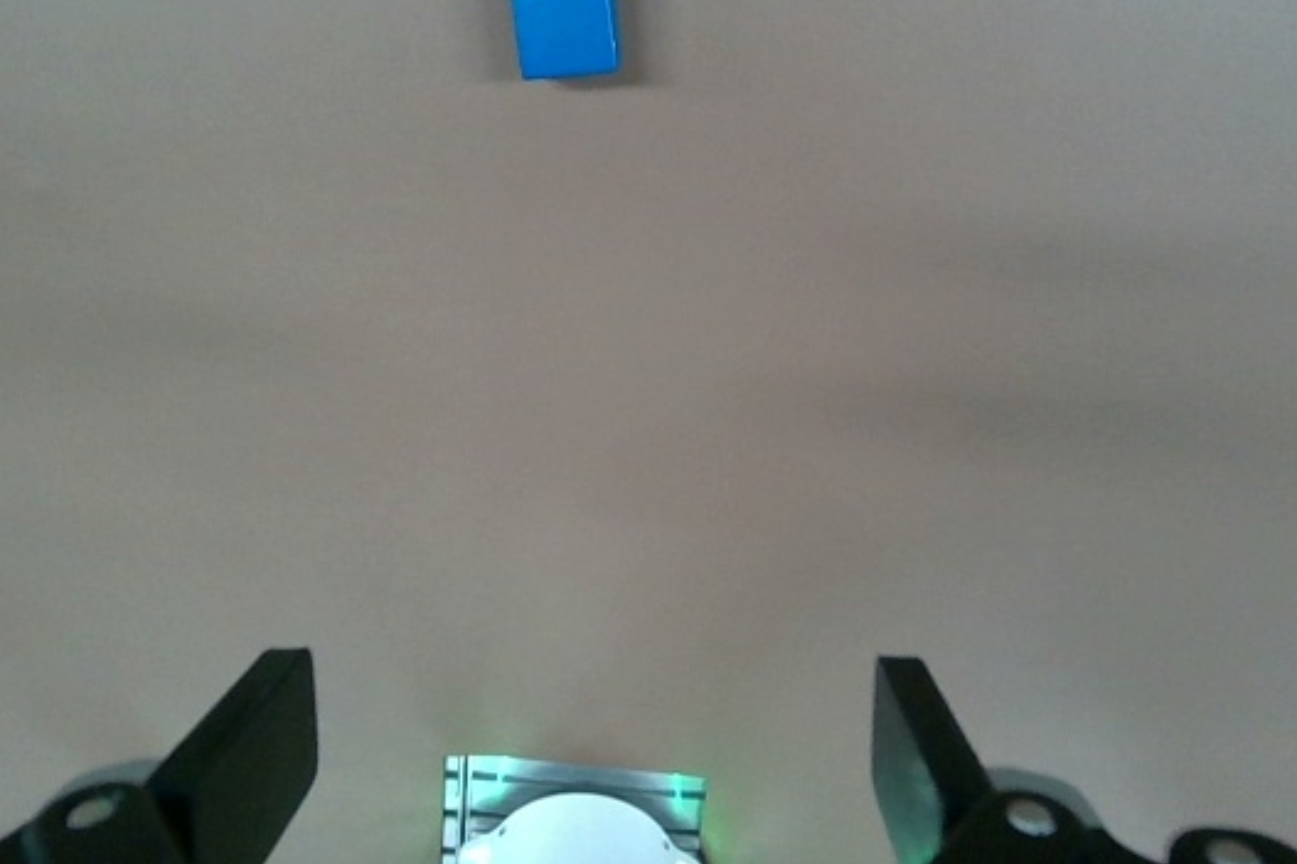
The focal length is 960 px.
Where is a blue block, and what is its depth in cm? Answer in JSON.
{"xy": [567, 13], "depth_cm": 47.8}
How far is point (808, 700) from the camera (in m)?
0.685
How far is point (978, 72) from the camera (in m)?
0.534
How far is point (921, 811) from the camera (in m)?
0.121
